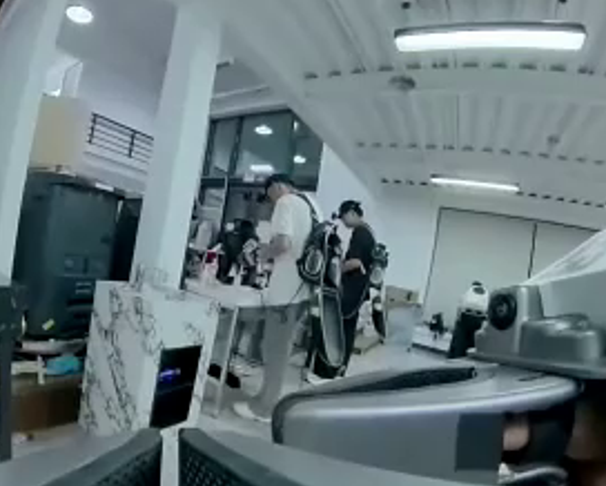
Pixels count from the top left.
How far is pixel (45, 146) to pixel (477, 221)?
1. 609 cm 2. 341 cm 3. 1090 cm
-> 1
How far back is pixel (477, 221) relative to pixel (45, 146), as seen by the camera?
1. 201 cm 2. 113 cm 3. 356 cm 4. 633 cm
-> 3
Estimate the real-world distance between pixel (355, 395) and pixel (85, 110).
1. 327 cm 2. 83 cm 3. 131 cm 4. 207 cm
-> 1
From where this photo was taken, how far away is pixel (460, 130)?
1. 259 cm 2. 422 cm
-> 2
